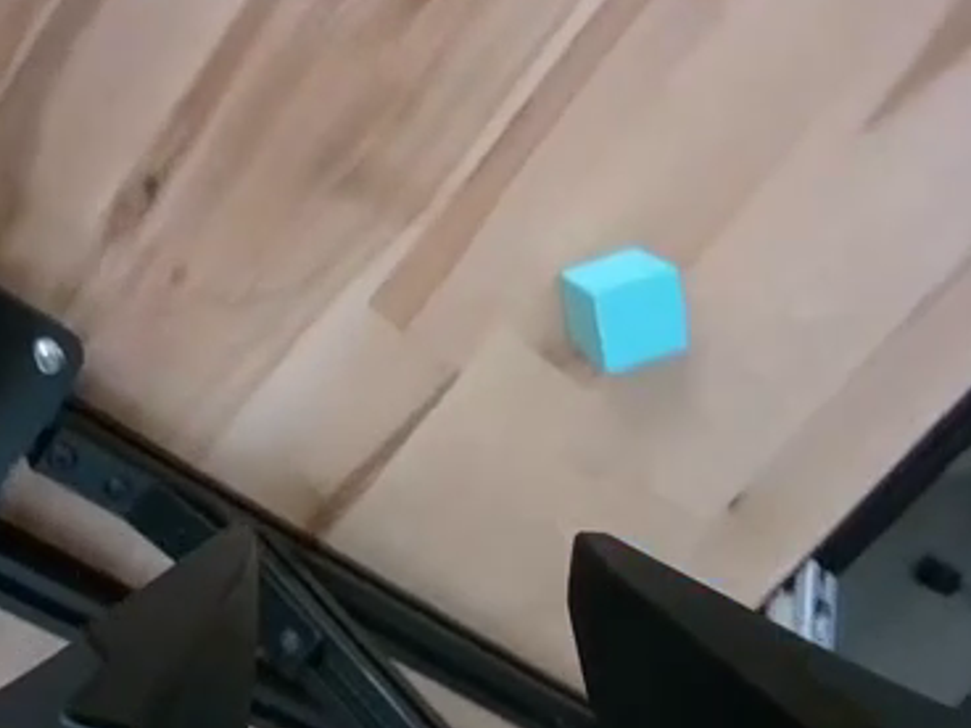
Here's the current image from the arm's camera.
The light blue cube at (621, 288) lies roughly 19.3 cm from the fingertips.
